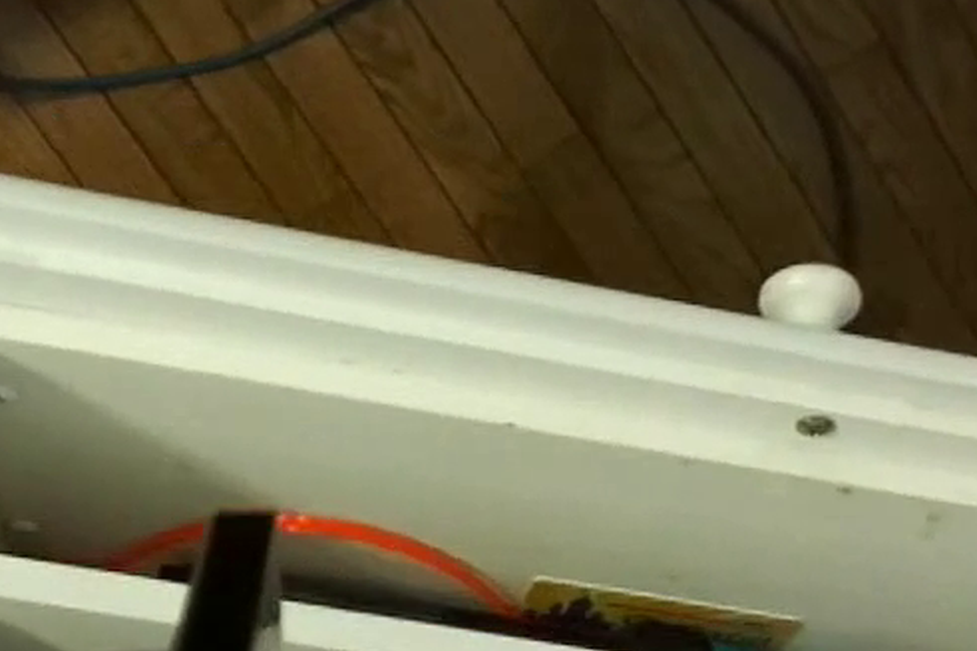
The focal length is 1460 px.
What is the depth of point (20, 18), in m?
1.17
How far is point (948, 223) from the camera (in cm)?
126.4
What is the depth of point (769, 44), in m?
1.22
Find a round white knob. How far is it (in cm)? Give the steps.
Pixel: (814, 295)
Opposite edges: (762, 287), (860, 301)
Size in pixels = √((860 - 762)² + (301 - 287)²) = 99 px
Real size ≈ 2.7 cm
Distance = focal length · real size / size in pixels = 1460 · 2.7 / 99 = 39.8 cm
